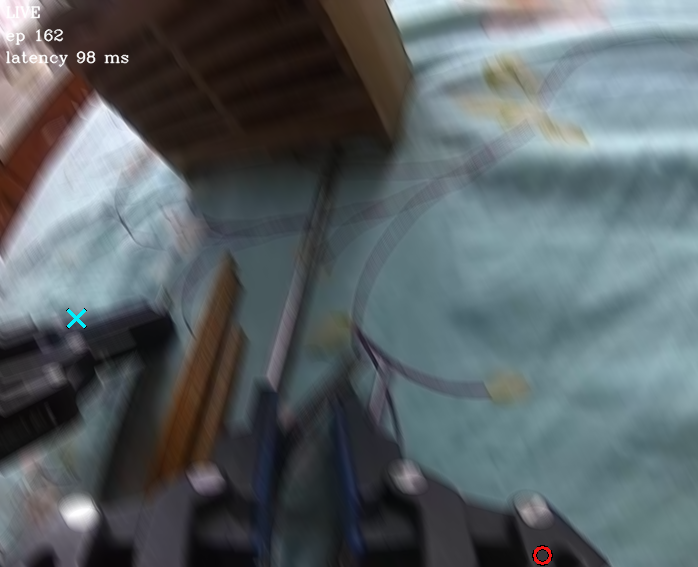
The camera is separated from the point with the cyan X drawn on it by 205 mm.
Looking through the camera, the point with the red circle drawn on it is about 57 mm away.
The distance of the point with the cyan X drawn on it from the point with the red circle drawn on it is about 246 mm.
